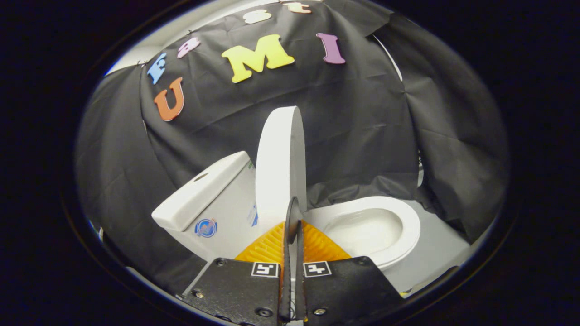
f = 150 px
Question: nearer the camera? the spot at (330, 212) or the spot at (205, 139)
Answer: The spot at (330, 212)

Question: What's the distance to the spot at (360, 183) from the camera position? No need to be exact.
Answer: 105 centimeters

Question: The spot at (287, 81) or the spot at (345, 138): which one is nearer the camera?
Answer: The spot at (287, 81)

